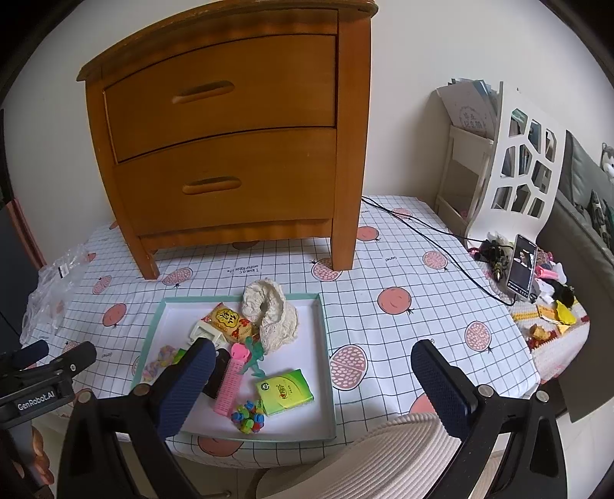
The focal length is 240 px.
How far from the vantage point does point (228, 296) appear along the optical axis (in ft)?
1.256

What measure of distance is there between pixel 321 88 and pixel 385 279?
14.15 inches

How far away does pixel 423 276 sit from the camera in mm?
456

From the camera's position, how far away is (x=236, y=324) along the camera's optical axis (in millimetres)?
343

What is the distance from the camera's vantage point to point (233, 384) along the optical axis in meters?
0.270

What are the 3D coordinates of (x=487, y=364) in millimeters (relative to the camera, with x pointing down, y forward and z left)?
(161, 295, -300)

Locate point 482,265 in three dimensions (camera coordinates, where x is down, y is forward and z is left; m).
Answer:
(-0.014, 0.485, -0.437)

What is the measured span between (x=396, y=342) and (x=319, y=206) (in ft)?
0.826

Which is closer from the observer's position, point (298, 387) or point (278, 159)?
point (298, 387)

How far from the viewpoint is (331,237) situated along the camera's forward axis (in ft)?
1.372

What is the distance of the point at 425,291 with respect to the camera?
426mm

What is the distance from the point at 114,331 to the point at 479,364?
2.231 feet

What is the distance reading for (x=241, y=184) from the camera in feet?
1.092

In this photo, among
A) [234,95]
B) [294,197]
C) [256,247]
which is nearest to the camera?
[234,95]

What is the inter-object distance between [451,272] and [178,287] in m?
0.588

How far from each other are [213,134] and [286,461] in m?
0.457

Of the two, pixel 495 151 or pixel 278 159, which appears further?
pixel 495 151

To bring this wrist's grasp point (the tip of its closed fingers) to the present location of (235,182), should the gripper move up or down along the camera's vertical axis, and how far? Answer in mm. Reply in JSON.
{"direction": "up", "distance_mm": 172}

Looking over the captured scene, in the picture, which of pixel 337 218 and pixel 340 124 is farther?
pixel 337 218

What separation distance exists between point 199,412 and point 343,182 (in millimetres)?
401

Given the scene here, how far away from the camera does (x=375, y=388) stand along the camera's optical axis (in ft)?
0.944

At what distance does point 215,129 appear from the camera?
11.10 inches

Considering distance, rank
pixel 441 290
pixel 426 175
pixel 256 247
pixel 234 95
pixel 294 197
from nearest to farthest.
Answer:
pixel 234 95 → pixel 294 197 → pixel 441 290 → pixel 256 247 → pixel 426 175

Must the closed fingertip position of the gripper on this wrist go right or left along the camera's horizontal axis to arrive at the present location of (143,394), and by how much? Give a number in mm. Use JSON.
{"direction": "left", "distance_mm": 61}

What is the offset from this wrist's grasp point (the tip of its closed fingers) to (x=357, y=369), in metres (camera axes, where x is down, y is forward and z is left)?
(0.102, 0.177, -0.064)

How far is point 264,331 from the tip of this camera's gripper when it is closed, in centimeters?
19.5

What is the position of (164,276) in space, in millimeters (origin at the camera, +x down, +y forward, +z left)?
(13, 460, 333)
